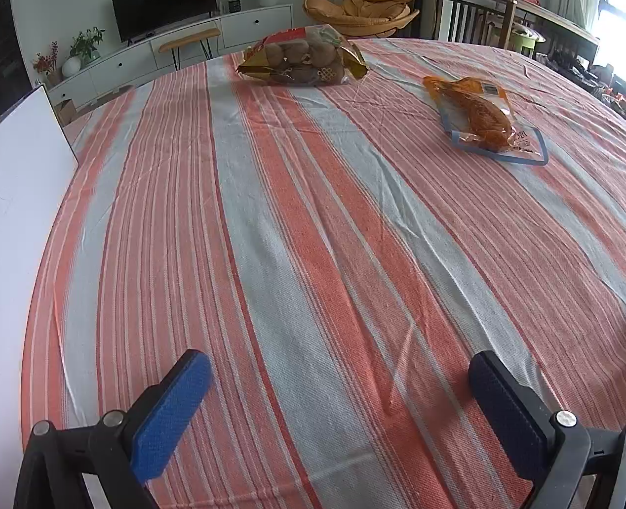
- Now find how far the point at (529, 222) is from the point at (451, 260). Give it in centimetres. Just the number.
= 6.9
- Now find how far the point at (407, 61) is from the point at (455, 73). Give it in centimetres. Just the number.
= 6.9
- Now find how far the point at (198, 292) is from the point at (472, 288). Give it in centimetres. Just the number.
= 12.9
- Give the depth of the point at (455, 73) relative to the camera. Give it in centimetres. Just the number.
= 31.5
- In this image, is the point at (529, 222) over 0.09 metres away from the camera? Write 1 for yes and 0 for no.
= 1
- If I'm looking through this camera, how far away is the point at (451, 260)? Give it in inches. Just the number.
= 5.4
